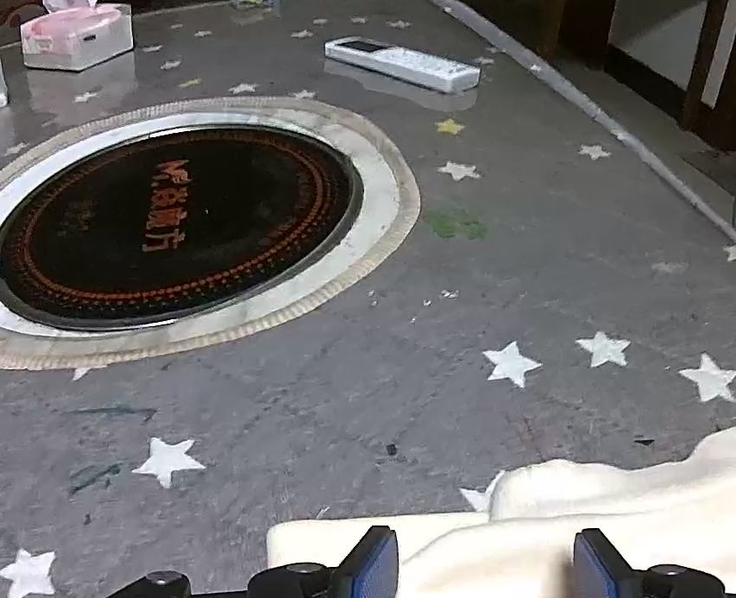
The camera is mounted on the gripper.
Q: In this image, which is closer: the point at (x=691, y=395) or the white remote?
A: the point at (x=691, y=395)
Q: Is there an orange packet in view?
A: no
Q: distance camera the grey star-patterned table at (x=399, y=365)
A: 263 millimeters
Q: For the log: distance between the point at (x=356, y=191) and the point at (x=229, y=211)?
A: 77 millimeters
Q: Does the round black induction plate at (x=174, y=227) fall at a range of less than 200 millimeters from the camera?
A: no
